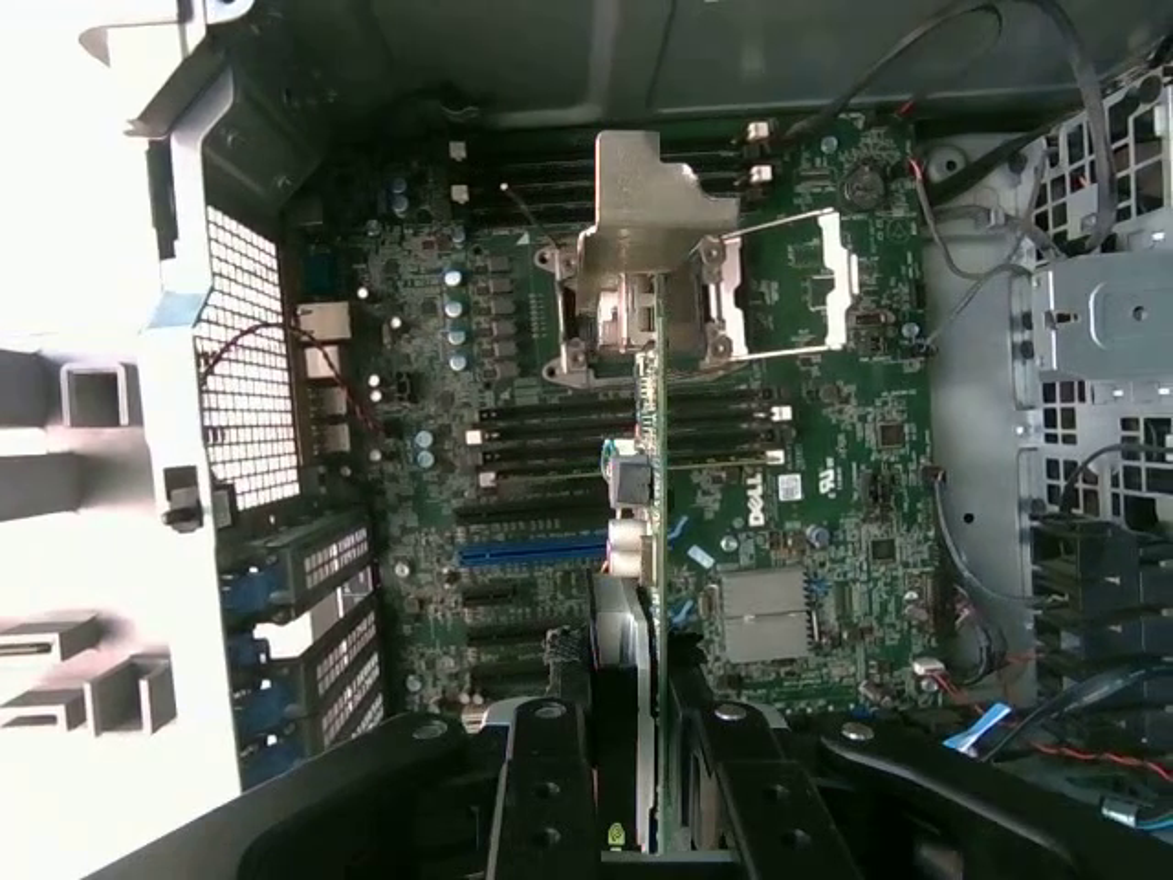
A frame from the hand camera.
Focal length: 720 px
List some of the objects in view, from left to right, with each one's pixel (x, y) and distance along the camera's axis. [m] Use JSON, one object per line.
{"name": "green computer motherboard", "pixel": [800, 514], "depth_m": 0.366}
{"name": "black cable", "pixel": [941, 191], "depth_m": 0.370}
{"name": "black cable", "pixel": [970, 585], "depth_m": 0.375}
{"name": "black cable", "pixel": [990, 638], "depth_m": 0.367}
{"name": "black cable", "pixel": [992, 219], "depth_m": 0.374}
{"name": "black cable", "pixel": [1082, 695], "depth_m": 0.283}
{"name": "black cable", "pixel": [1087, 81], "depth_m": 0.275}
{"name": "metal drive bracket", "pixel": [1098, 318], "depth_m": 0.283}

